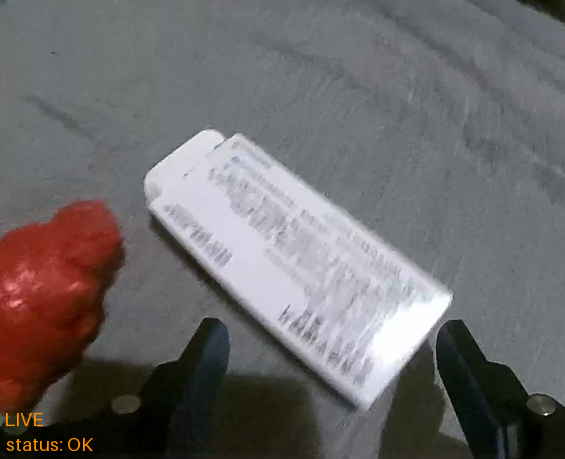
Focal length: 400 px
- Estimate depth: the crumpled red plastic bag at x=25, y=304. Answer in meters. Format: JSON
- {"estimate_m": 0.095}
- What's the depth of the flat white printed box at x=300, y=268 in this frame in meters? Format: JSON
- {"estimate_m": 0.127}
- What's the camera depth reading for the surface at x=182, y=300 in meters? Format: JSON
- {"estimate_m": 0.141}
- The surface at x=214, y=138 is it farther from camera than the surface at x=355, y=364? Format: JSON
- {"estimate": true}
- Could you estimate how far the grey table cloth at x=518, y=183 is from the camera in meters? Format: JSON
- {"estimate_m": 0.155}
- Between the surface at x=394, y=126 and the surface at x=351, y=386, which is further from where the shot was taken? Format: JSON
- {"estimate": "surface at x=394, y=126"}
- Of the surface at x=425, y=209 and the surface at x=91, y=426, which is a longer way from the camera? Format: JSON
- {"estimate": "surface at x=425, y=209"}
